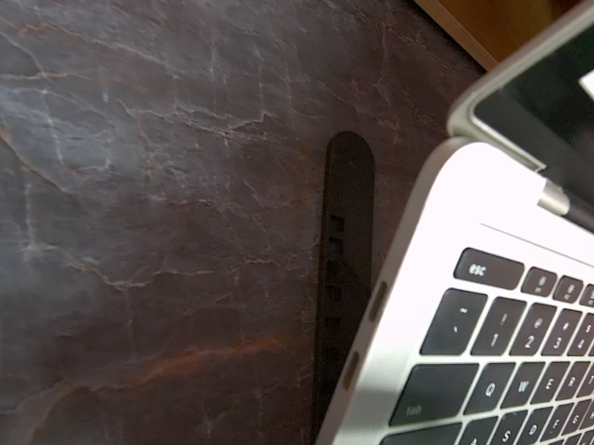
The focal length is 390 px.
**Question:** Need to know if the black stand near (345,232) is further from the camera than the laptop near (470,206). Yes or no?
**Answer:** Yes.

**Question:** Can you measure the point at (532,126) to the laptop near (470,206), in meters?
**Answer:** 0.019 m.

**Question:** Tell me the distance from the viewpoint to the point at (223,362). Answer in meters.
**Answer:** 0.164 m.

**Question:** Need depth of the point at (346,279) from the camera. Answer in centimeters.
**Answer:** 19.4 cm.

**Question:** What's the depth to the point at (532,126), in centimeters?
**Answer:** 7.0 cm.

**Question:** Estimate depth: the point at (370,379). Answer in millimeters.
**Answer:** 79 mm.

